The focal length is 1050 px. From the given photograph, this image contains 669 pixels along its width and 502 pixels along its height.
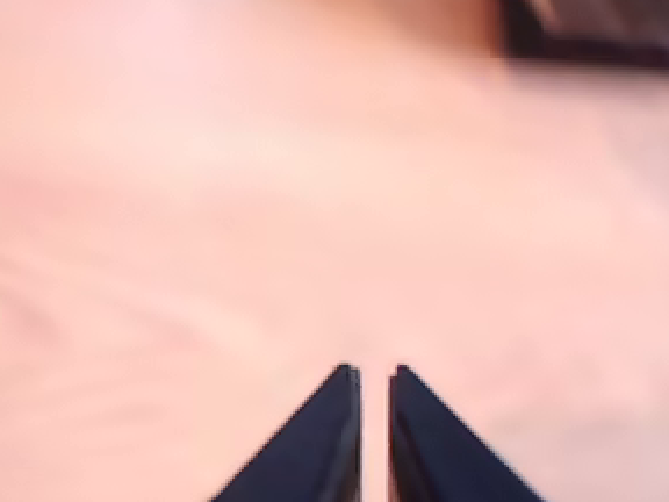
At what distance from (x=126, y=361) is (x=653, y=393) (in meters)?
0.150

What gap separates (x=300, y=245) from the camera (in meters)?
0.316

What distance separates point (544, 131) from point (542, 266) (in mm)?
52

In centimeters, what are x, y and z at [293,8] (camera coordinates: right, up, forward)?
(-1.4, 8.4, 36.2)

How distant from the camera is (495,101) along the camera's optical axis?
1.162 feet

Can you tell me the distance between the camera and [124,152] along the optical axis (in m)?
0.324

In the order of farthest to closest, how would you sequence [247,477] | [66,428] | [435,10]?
1. [435,10]
2. [66,428]
3. [247,477]

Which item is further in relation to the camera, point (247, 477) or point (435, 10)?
point (435, 10)

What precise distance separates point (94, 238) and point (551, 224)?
141mm

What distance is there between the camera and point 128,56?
0.342 metres

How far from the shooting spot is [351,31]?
360 mm

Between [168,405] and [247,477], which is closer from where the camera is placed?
[247,477]

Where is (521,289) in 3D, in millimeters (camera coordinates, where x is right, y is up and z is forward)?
(57, -12, 320)

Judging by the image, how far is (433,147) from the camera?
0.341 metres

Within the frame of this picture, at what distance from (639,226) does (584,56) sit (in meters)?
0.067

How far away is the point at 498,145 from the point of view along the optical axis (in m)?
0.346

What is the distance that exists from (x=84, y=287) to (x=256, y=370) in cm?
5.4

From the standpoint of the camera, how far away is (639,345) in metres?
0.316

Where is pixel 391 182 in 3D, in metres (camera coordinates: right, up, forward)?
(0.018, 0.022, 0.332)

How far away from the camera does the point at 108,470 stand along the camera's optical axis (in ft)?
0.908

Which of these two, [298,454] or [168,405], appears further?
[168,405]

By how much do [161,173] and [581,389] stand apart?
140 mm

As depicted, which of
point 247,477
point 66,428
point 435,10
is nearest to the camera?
point 247,477
